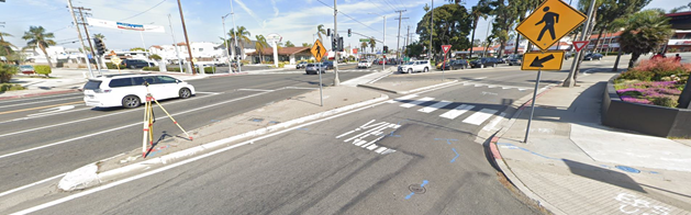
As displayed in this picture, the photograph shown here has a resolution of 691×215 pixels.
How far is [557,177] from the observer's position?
13.2ft

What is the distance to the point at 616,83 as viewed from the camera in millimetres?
10922

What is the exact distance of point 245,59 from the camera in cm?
7488

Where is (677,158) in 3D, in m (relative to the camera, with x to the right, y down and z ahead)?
(6.51, 1.00, 4.49)

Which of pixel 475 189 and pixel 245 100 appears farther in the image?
pixel 245 100

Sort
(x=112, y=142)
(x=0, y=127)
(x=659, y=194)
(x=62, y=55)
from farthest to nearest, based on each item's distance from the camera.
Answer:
1. (x=62, y=55)
2. (x=0, y=127)
3. (x=112, y=142)
4. (x=659, y=194)

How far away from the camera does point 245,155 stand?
16.4 ft

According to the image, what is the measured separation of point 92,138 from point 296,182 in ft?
21.4

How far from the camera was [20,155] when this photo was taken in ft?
17.1

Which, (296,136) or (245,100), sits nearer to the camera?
(296,136)

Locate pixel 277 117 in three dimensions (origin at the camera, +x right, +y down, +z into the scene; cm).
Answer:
(-232, 36, 779)

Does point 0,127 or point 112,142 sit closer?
point 112,142

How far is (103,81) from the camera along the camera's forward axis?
955 cm

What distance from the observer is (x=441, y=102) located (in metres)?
10.4

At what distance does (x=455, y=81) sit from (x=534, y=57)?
45.9 ft

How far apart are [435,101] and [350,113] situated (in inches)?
177

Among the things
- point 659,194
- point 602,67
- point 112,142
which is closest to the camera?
point 659,194

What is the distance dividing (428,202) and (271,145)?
12.4ft

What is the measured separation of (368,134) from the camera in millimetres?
6254

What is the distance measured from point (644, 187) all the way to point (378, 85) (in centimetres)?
1303

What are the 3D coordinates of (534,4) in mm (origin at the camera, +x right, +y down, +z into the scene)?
(30922, -16809, 37438)

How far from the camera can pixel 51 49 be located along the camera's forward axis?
71312 mm

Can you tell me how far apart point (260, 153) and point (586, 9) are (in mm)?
38478
